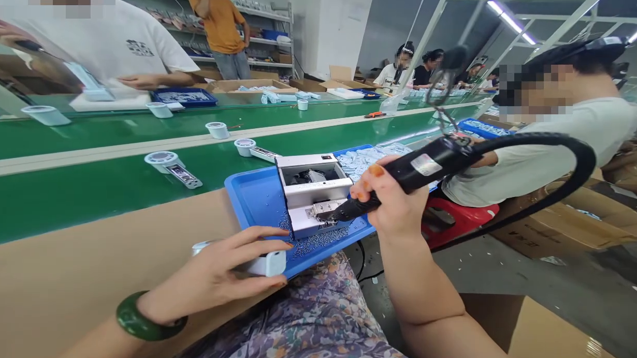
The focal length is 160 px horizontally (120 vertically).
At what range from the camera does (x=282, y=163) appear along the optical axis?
0.33 m

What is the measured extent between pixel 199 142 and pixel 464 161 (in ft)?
2.25

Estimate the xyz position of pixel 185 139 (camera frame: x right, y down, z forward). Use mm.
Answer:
(-410, -164, 582)

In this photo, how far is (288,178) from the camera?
35.8cm

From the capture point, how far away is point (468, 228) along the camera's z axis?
2.561 feet

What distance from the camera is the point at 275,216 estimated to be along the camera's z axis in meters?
0.40

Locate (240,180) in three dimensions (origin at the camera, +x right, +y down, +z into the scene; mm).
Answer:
(-197, 6, 460)

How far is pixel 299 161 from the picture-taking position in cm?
33.3

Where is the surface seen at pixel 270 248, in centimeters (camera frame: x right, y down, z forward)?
(-6.0, 11.7, 22.2)

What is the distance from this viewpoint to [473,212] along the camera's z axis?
0.81 m

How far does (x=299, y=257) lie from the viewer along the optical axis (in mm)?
323

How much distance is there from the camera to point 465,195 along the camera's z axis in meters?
0.72

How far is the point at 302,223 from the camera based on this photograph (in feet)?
0.99

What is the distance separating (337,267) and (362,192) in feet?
1.29
